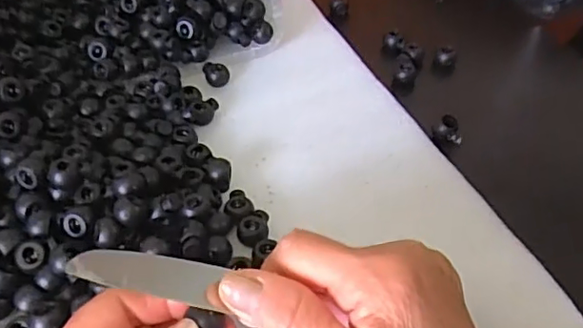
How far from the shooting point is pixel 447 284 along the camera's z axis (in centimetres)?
24.5

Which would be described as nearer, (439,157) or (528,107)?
(439,157)

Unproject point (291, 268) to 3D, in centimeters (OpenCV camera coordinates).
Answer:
(0.0, 4.4, 24.3)

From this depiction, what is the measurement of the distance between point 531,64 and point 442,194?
238 mm

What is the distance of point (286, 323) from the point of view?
0.225 meters

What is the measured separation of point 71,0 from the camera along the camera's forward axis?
1.515 feet

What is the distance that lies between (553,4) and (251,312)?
1.304 ft

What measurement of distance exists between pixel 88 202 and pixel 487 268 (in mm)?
224

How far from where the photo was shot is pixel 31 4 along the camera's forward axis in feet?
1.464

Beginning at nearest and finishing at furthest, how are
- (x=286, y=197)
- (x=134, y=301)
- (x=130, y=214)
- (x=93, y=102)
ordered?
(x=134, y=301)
(x=130, y=214)
(x=286, y=197)
(x=93, y=102)

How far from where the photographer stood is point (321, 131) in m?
0.397

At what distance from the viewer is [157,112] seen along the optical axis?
1.297 feet

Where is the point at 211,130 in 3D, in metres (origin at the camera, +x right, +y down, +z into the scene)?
(-0.055, -0.023, 0.397)

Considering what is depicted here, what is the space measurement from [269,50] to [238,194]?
0.497 ft

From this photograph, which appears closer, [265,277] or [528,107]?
[265,277]

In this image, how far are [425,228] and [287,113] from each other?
133 mm

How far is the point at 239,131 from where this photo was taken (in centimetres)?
39.7

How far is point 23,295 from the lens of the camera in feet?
0.970

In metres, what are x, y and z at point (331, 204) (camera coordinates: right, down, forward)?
(0.024, 0.025, 0.353)

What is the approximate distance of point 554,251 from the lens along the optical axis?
48.9 cm

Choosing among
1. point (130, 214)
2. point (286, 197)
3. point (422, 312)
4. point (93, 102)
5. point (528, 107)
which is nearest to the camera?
point (422, 312)

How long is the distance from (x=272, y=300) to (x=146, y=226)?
0.120m

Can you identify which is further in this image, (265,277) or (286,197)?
(286,197)
